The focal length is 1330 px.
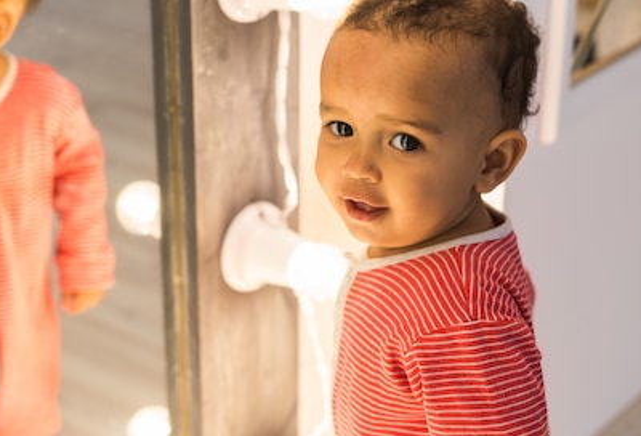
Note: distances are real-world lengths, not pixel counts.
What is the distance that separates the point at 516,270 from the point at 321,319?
52 centimetres

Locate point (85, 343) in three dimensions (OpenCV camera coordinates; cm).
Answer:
(-25, 13, 139)

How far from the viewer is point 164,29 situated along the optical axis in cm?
139

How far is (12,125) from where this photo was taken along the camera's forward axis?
122 centimetres

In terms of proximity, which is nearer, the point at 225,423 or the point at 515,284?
the point at 515,284

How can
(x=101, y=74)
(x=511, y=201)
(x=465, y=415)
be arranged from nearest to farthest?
(x=465, y=415) < (x=101, y=74) < (x=511, y=201)

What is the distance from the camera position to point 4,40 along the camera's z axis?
3.88 feet

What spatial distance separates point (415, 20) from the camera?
42.1 inches

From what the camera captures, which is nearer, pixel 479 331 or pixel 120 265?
pixel 479 331

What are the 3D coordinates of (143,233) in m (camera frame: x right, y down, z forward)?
(-0.19, 0.02, 1.45)

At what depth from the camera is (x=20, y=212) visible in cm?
127

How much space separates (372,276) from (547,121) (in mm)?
472

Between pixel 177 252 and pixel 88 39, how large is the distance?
31 cm

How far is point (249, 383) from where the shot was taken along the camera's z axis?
5.34 ft

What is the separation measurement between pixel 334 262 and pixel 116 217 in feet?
0.82

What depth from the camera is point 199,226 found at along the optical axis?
1.49 meters

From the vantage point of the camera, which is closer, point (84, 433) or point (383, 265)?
point (383, 265)

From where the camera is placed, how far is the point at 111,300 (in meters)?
1.43

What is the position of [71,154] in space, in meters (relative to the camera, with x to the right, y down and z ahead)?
(-0.25, -0.06, 1.31)

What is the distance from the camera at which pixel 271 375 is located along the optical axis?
1658 mm

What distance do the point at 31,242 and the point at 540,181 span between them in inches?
25.5

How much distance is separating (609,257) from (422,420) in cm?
77

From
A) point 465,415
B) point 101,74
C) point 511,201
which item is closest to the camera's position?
point 465,415
